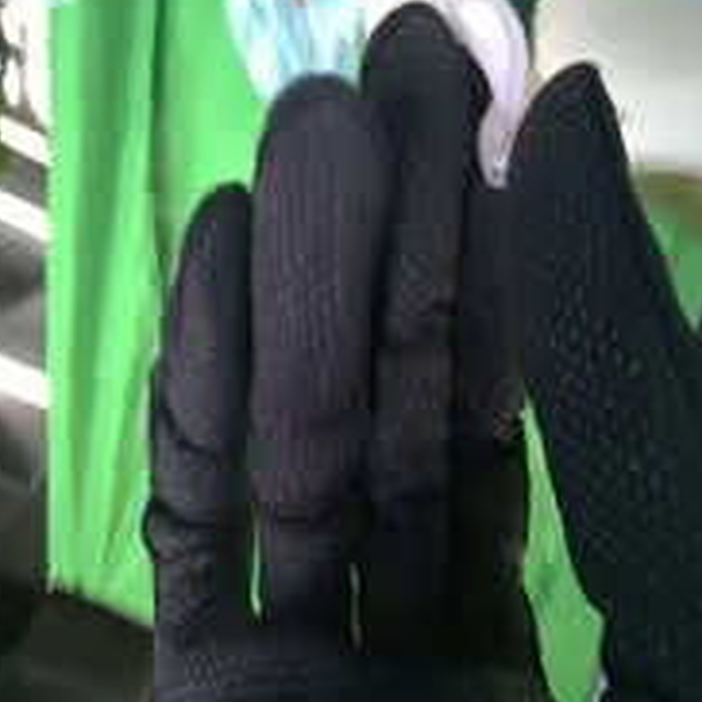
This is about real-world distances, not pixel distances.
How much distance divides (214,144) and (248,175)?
9.6 centimetres

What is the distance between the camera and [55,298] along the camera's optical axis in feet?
3.797

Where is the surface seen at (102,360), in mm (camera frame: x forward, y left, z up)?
(1206, 699, -15)

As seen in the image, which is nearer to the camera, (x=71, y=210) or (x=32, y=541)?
(x=71, y=210)

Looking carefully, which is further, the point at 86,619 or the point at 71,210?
the point at 86,619

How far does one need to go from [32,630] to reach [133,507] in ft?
3.926

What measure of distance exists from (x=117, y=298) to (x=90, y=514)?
388 millimetres

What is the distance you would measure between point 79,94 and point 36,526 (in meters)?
1.955

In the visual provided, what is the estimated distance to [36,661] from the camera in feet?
6.094

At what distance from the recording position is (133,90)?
1.090 meters

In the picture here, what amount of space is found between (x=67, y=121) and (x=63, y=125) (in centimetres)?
1.3

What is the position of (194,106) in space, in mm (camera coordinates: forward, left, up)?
(1111, 399, 351)

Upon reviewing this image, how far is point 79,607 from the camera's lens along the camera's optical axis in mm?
2078

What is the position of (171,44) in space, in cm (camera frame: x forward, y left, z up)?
(109.4, 45.1, 43.3)

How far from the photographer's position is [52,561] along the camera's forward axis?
4.122 ft

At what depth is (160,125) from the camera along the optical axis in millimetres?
1115

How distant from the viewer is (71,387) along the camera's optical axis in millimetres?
1203

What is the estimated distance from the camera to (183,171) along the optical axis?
113.2 centimetres

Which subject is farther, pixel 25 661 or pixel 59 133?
pixel 25 661

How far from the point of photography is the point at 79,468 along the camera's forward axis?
1.238 metres

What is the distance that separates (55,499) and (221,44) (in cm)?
87.0
